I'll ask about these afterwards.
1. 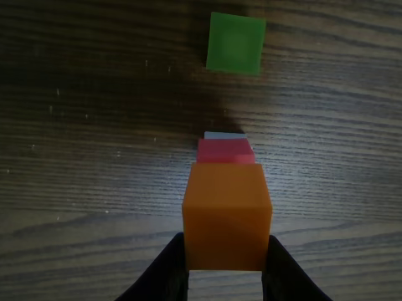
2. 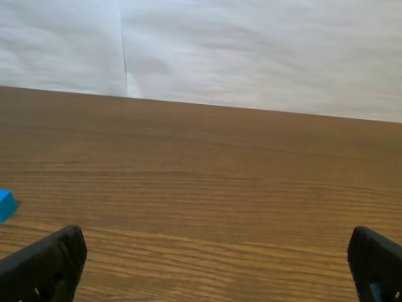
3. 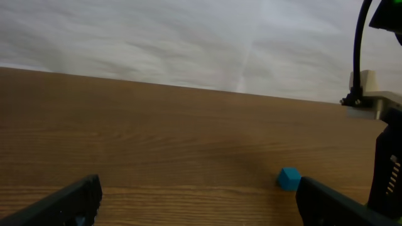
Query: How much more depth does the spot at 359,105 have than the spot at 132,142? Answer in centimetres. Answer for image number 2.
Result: about 10.6 cm
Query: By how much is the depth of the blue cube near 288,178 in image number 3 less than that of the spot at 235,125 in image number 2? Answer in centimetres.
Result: 22.0 cm
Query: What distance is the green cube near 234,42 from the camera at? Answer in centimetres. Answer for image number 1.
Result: about 12.7 cm
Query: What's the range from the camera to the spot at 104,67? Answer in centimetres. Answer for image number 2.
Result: about 61.3 cm
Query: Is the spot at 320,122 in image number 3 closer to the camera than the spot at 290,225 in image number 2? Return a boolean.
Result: false
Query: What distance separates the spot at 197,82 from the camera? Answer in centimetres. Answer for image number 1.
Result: about 16.0 cm
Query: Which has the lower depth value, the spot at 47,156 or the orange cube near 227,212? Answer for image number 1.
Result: the orange cube near 227,212
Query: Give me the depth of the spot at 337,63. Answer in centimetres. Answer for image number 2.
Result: about 54.4 cm
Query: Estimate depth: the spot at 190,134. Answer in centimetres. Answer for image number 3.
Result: about 43.3 cm
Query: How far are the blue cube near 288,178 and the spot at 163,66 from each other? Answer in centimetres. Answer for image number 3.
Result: about 43.9 cm
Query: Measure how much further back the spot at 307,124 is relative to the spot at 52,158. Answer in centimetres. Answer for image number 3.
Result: about 25.1 cm
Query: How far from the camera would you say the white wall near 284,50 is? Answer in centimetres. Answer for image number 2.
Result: about 54.5 cm
